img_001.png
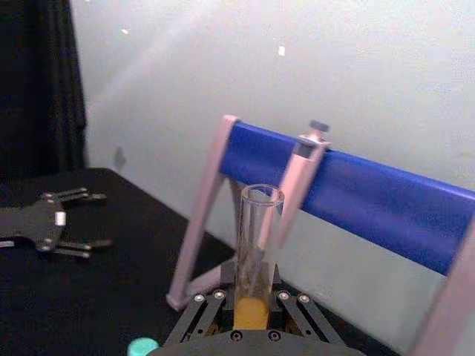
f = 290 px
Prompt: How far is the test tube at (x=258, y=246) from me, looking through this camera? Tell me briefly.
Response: Around 0.117 m.

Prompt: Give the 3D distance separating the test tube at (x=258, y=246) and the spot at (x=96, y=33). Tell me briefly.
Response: Close to 0.841 m.

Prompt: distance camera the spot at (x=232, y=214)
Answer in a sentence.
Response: The camera is 0.565 m from the spot at (x=232, y=214).

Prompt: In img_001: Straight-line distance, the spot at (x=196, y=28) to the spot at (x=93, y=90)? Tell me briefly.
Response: Estimated: 0.457 m.

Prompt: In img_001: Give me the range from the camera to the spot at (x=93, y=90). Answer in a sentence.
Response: I'd estimate 0.832 m.

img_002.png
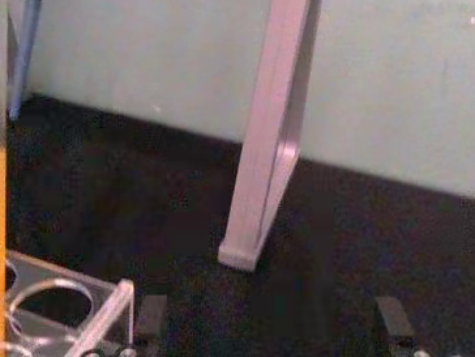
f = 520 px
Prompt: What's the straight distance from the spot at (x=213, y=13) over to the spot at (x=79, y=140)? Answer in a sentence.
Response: It's about 0.166 m.

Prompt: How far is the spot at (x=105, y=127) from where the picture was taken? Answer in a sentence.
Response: The spot at (x=105, y=127) sits about 0.491 m away.

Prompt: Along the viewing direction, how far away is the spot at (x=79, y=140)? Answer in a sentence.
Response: I'd estimate 0.462 m.

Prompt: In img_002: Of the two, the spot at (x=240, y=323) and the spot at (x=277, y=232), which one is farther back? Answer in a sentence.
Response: That's the spot at (x=277, y=232).

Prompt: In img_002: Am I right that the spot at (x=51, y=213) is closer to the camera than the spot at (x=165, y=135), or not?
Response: Yes

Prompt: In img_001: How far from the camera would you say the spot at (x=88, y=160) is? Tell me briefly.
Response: About 0.960 m.

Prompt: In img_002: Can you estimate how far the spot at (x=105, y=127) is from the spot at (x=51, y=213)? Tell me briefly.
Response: Best guess: 0.143 m.

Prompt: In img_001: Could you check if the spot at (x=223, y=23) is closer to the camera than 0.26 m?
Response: No

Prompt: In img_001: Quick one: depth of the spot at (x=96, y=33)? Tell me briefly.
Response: 0.754 m or so.

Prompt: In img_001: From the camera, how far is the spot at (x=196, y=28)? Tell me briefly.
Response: Estimated at 0.522 m.

